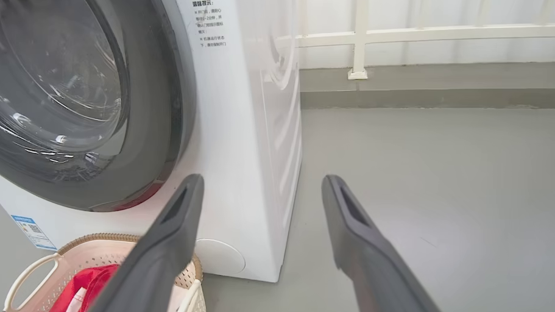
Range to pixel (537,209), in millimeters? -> ~723 millimeters.
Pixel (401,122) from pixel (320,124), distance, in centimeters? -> ~28.8 centimeters.
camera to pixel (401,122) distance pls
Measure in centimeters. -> ~111.6 centimeters.
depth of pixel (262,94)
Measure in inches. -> ~16.2 inches.
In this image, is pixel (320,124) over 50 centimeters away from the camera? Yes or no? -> Yes.
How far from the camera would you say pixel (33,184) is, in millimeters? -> ~488 millimeters.
